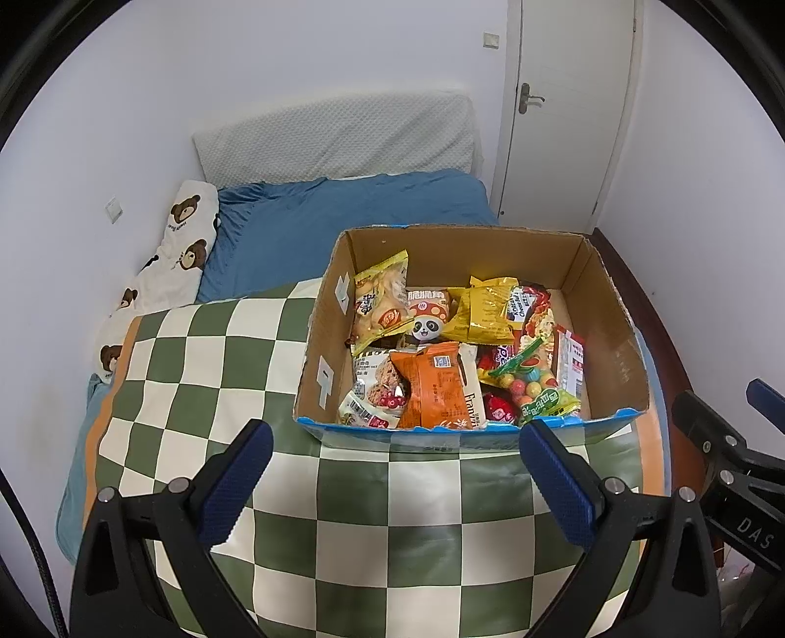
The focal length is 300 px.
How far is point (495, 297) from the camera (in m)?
0.33
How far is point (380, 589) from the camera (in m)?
0.22
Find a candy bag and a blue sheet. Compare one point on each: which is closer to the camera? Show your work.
Candy bag: pixel (382, 313), depth ≈ 32.4 cm
Blue sheet: pixel (279, 233), depth ≈ 110.5 cm
Compare the depths: 32.4 < 110.5
Closer: candy bag
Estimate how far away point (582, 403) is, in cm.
30.3
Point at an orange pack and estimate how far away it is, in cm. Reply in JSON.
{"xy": [437, 402], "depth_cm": 27.4}
